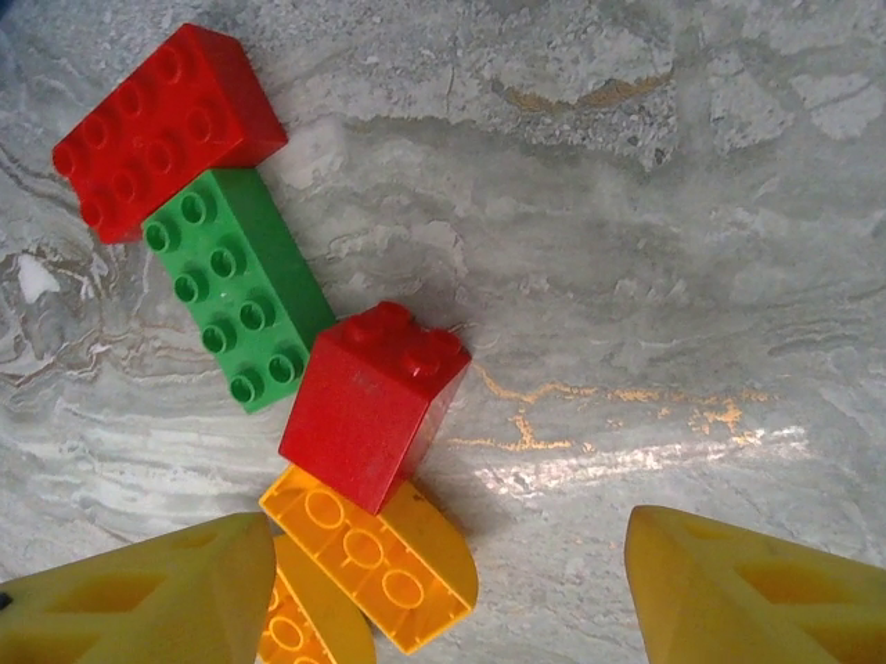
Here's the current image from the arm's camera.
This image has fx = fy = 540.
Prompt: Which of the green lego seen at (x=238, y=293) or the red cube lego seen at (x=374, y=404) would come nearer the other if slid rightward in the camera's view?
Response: the green lego

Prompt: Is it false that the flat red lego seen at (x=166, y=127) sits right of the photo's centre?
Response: yes

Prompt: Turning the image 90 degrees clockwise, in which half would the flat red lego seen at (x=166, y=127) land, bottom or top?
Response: top

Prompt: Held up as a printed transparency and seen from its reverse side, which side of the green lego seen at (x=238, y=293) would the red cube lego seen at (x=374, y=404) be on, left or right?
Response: left

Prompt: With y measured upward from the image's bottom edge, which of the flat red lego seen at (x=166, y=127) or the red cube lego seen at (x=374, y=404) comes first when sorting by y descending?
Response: the flat red lego

